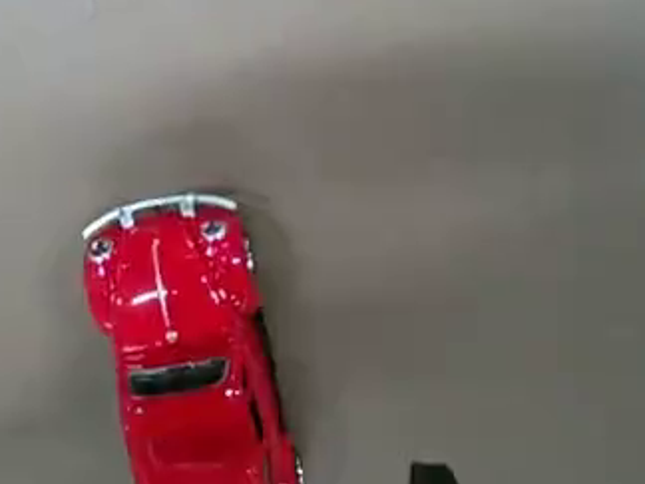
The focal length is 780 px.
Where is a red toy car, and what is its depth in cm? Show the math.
Location: (172, 293)
Opposite edges: (120, 405), (271, 369)
Size in pixels = sqrt((271 - 120)^2 + (405 - 369)^2) = 155 px
Physical size ≈ 4.1 cm
Distance = focal length * physical size / size in pixels = 780 * 4.1 / 155 = 20.6 cm
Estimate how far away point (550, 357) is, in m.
0.219
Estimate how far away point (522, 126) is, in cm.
20.3
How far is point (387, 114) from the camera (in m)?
0.205
